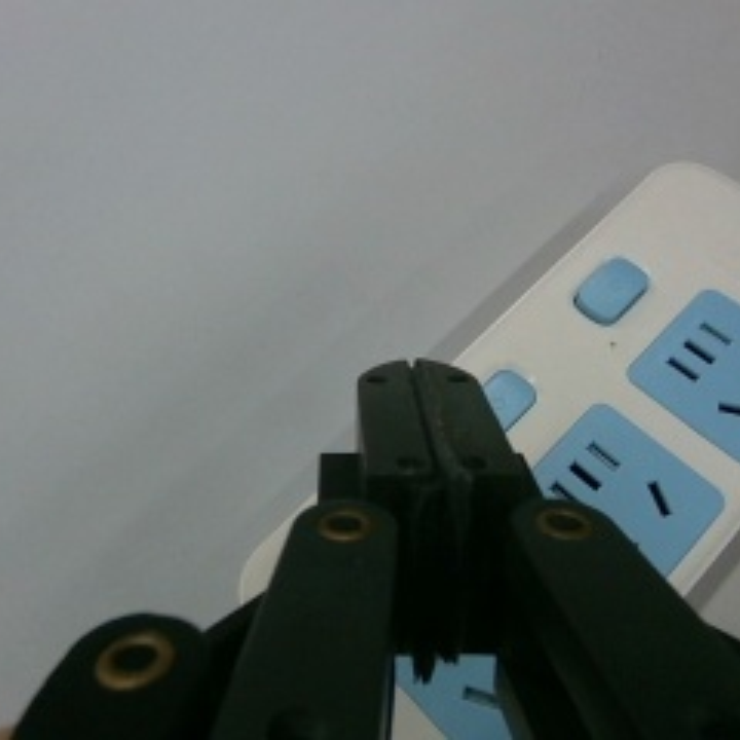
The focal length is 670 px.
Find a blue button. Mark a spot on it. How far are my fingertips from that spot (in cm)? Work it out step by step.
Where the fingertips would meet: at (414, 414), depth ~ 11.4 cm
Blue button: at (605, 285), depth ~ 16.9 cm
Ahead = object depth - fingertip depth = 16.9 - 11.4 = 5.5 cm
Right of the fingertips ~ 5.3 cm
Down from the fingertips ~ -2.9 cm
Distance = sqrt(ahead**2 + right**2 + down**2) = sqrt(5.5**2 + 5.3**2 + (-2.9)**2) = 8.2 cm
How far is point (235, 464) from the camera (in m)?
0.19
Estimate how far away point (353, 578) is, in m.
0.06
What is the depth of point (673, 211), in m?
0.18
